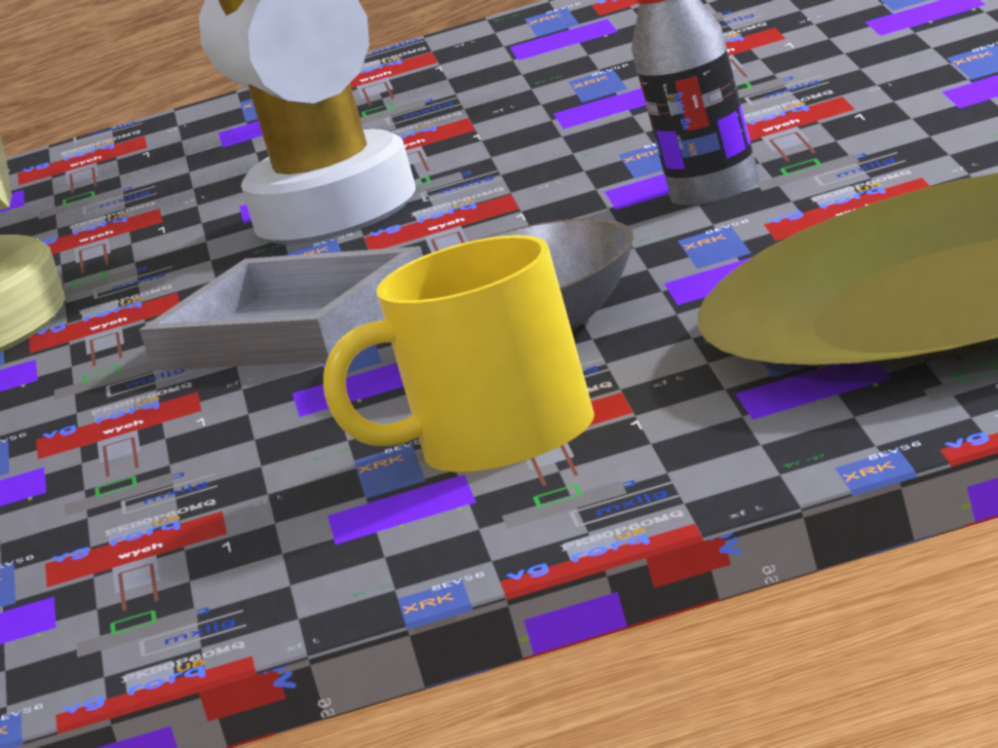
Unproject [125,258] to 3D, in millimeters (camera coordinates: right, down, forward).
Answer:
(-210, -65, 2266)

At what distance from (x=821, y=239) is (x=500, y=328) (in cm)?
21.7

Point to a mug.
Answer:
(473,356)

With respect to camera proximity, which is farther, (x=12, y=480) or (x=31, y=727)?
(x=12, y=480)

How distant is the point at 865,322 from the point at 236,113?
0.795 meters

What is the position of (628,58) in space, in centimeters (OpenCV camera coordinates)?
(7.7, -18.7, 239.1)

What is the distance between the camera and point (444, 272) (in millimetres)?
1820

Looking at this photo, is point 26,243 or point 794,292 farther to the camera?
point 26,243

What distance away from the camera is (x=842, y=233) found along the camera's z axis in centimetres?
190.4

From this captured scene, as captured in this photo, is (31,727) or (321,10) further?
(321,10)

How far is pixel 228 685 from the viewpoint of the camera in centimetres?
162.0

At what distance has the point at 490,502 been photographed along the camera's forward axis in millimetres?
1733

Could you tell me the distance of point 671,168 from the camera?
2071 mm

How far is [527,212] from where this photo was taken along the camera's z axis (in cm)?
213.9

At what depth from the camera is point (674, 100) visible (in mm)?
2051

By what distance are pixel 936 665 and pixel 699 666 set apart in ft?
0.711

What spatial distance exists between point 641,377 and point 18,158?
0.829 m

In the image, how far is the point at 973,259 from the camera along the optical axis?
1.856m
